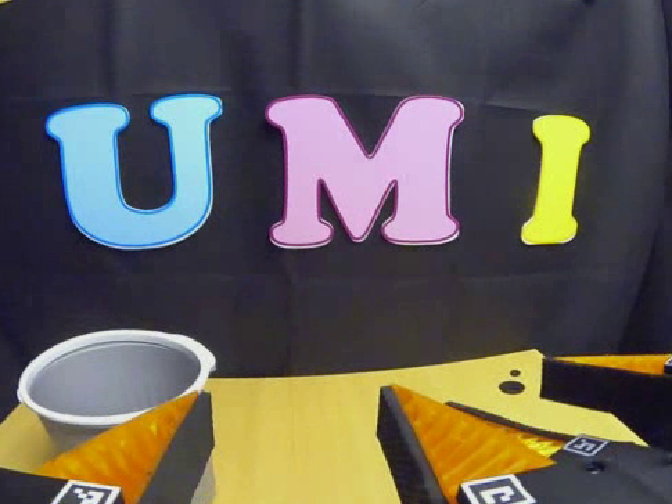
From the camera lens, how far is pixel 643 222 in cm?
83.1

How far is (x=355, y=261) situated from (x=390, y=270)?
6.6cm

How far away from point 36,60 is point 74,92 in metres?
0.116

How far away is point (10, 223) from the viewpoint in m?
0.660

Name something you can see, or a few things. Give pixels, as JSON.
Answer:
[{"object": "wooden desktop", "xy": [287, 441]}]

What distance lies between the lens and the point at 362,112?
70.4 centimetres

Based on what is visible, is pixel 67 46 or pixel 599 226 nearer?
pixel 67 46

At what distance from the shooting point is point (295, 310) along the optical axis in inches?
30.35

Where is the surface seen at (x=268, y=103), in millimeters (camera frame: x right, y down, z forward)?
(-108, -278, 684)

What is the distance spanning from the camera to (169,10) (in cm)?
61.2

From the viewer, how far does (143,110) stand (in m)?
0.652

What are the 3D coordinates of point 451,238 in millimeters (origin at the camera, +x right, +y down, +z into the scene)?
(205, -25, 768)

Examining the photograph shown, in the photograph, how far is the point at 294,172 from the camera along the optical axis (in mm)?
713

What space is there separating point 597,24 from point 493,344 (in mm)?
810

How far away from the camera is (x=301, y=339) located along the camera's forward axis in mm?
785

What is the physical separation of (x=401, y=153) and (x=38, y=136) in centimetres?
64.5
